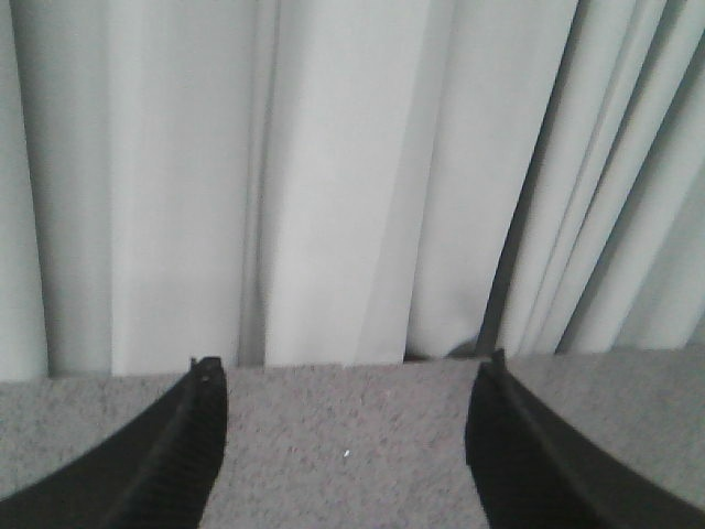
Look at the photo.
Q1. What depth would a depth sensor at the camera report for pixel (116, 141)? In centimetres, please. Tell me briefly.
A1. About 32.2 centimetres.

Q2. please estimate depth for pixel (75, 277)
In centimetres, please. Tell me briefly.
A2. Approximately 37.4 centimetres.

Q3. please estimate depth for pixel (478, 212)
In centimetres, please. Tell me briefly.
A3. 46.7 centimetres.

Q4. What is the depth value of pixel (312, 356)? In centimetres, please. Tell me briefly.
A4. Pixel (312, 356) sits about 45.6 centimetres away.

